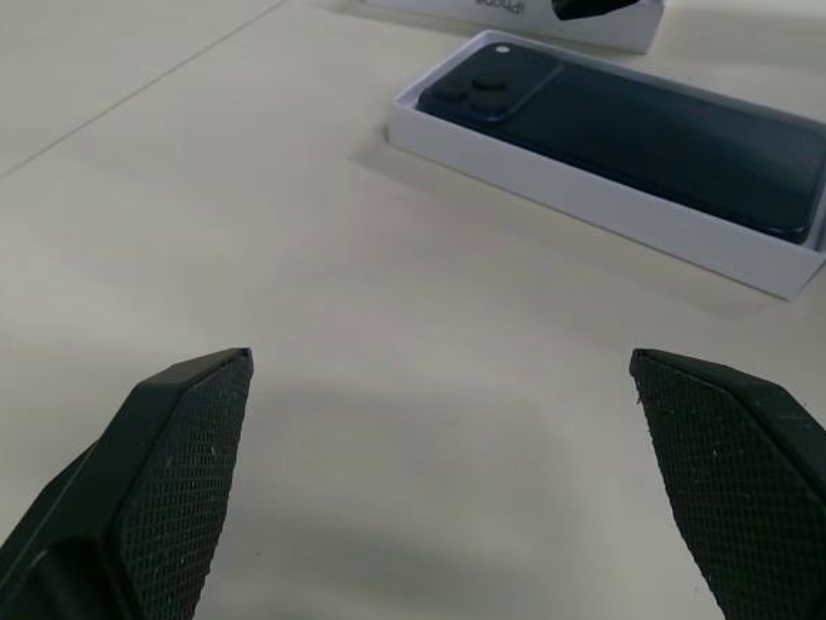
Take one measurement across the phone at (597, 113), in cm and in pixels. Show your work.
True span ≈ 15.5 cm
Opposite edges: (458, 67), (823, 189)
Span in the image = sqrt((823 - 458)^2 + (189 - 67)^2) = 385 px
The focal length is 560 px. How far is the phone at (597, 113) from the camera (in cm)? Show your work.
Distance from the camera = focal length * true span / span in the image = 560 * 15.5 / 385 = 22.5 cm
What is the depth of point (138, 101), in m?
0.272
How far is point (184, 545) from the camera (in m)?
0.070
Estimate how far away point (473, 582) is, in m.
0.115
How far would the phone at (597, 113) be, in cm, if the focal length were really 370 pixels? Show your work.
Distance from the camera = focal length * true span / span in the image = 370 * 15.5 / 385 = 14.9 cm
